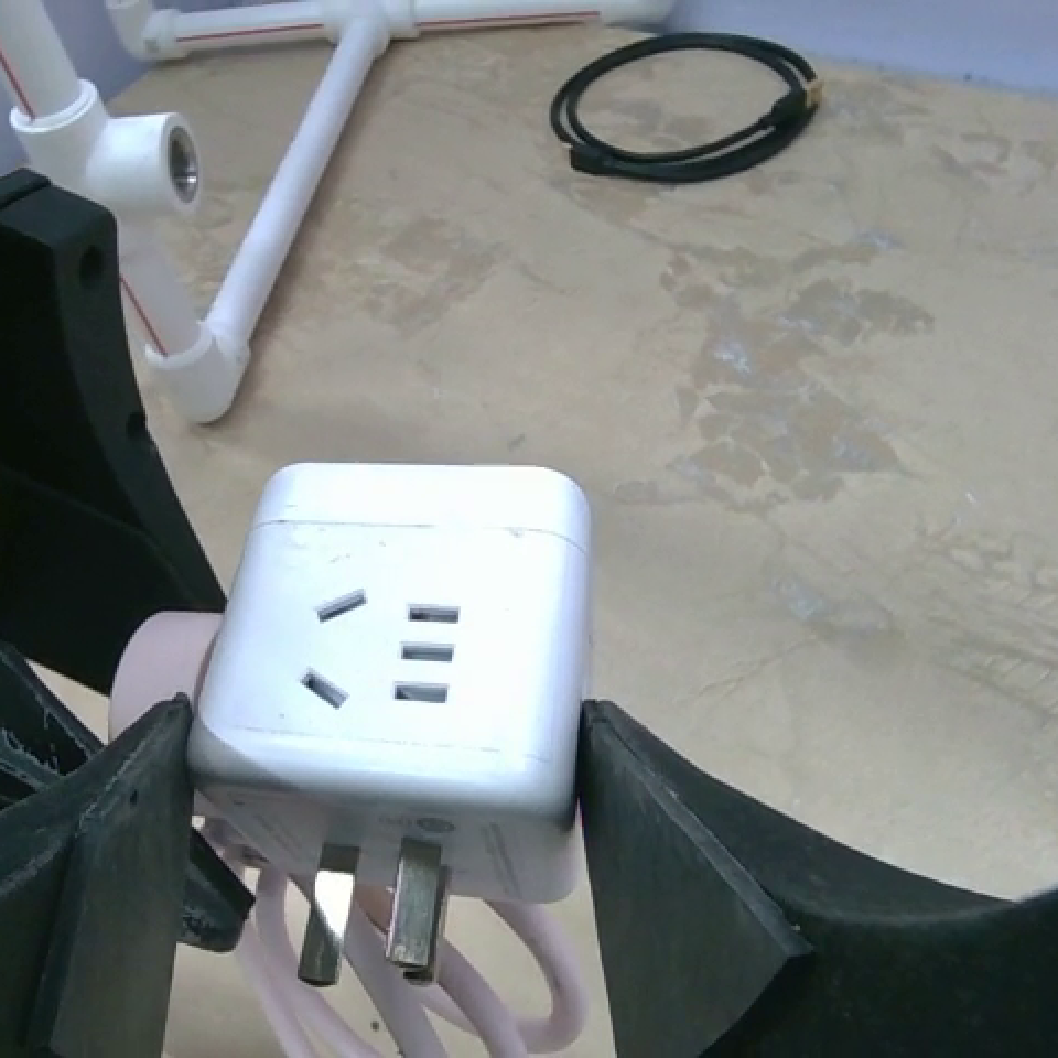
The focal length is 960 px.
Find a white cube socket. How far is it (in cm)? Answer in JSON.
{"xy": [395, 682], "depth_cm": 13.6}
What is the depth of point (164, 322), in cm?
43.1
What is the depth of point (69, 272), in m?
0.156
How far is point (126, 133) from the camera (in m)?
0.355
